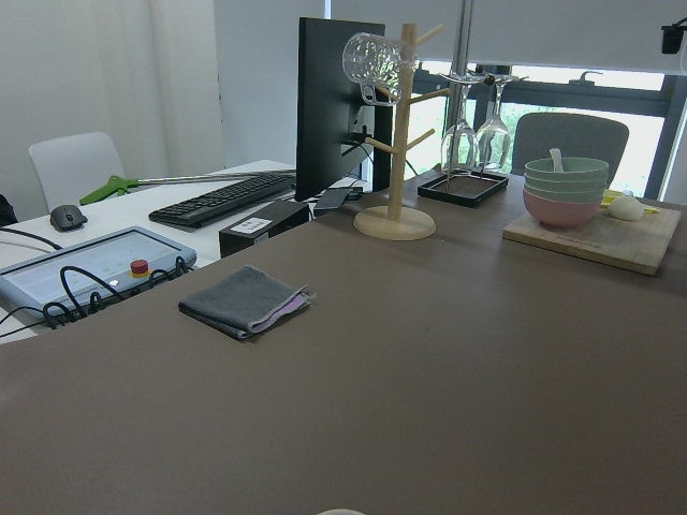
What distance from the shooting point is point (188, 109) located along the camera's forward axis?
7.038 ft

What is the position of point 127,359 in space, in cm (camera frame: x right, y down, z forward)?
(-23.2, 10.7, 53.4)

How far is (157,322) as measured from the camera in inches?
23.62

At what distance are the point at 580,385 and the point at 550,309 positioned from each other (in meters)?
0.153

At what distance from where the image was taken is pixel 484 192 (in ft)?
3.384

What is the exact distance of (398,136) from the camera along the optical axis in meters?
0.820

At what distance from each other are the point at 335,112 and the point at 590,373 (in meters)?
0.655

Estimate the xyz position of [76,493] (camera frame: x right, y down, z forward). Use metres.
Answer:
(-0.206, 0.179, 0.383)

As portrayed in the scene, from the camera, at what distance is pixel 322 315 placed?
24.39 inches

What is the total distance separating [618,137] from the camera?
1769 millimetres

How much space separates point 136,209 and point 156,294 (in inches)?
24.37

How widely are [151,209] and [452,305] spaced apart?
839 millimetres

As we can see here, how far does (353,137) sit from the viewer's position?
107.9 cm

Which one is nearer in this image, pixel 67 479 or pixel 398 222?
pixel 67 479

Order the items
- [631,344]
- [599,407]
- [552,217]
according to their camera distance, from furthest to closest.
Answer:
[552,217] > [631,344] > [599,407]

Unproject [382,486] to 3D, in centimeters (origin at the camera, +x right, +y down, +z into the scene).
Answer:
(3.0, 17.9, 39.4)

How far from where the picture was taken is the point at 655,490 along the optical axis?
0.392 metres

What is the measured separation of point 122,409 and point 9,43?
1.946 m

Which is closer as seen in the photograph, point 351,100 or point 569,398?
point 569,398

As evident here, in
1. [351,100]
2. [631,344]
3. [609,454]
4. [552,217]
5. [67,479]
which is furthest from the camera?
[351,100]

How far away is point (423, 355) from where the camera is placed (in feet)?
1.803

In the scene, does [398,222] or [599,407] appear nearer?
[599,407]

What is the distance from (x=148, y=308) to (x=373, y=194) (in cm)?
55.0
